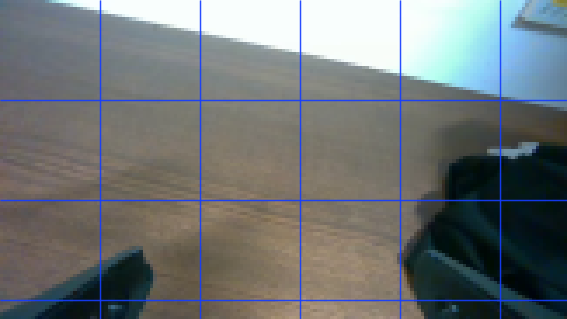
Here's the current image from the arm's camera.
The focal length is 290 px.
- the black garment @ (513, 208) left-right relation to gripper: right
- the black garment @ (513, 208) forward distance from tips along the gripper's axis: 14.2 centimetres
